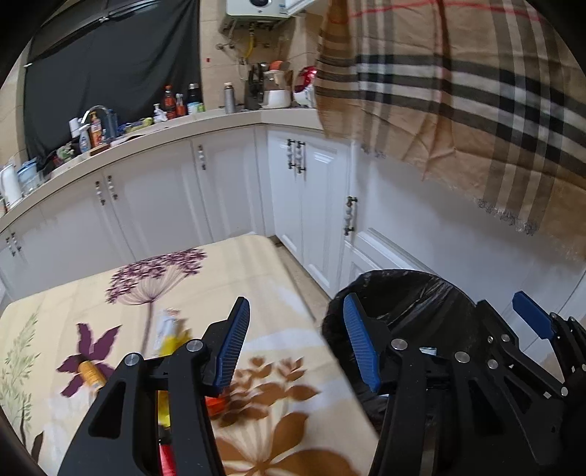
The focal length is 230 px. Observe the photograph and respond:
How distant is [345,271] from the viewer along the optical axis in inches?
29.10

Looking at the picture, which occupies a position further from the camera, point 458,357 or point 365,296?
point 365,296

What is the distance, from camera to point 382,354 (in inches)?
2.84

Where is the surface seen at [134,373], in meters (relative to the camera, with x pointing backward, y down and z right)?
(-0.054, 0.045, -0.056)

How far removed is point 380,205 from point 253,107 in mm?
1052

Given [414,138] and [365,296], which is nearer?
[414,138]

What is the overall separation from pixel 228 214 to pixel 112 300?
2.964 feet

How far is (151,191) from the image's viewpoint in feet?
2.732

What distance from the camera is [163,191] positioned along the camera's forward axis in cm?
86.3

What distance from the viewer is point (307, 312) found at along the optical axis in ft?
0.732

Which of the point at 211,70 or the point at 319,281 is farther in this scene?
the point at 211,70

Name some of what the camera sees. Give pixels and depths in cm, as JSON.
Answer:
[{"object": "flowered tablecloth", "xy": [256, 293], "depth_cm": 24.7}]

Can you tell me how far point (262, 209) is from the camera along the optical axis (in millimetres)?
1182

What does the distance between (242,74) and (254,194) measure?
0.885 m

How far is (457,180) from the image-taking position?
0.847 ft

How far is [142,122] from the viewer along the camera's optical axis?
1022mm

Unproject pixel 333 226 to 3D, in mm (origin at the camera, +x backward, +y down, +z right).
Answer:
(-727, -65, 121)

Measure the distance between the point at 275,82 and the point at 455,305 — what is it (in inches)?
48.85
